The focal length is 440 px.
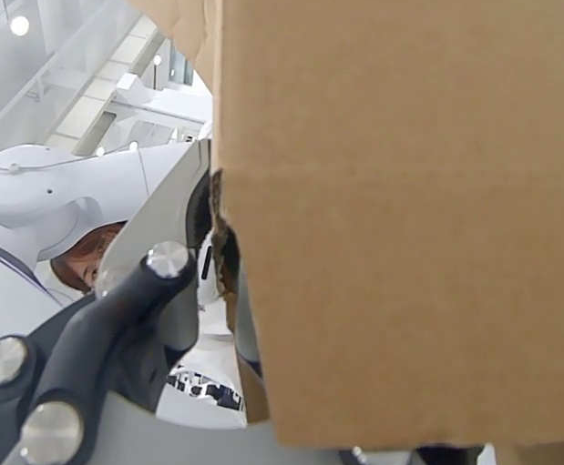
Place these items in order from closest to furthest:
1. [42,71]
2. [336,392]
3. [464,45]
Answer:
1. [336,392]
2. [464,45]
3. [42,71]

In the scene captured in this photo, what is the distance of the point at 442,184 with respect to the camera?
0.072 m

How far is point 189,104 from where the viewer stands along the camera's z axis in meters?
5.676

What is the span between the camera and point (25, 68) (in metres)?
4.578

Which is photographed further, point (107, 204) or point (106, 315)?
point (107, 204)

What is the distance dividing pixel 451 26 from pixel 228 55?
1.83 inches

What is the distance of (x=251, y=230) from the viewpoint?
6.6 centimetres

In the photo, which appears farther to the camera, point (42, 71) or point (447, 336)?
point (42, 71)

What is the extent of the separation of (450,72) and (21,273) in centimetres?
45.5

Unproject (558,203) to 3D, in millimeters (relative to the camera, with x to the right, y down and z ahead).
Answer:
(45, -5, 73)

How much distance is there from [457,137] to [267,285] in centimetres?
4.1

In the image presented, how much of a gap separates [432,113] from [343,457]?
0.179 feet

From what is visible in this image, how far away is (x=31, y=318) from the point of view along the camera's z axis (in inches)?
15.33

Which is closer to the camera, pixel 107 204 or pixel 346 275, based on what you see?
pixel 346 275

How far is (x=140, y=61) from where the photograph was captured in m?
5.615

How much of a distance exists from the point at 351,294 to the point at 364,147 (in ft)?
0.078

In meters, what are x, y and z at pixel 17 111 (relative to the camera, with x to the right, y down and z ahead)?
(-3.089, -1.374, 4.588)

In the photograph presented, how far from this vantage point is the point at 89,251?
0.923m

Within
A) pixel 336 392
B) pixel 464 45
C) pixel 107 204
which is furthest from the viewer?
pixel 107 204

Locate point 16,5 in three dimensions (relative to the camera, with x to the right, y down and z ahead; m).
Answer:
(-2.991, -2.509, 4.139)

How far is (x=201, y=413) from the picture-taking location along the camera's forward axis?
482 millimetres

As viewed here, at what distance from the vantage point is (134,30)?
586.5 centimetres
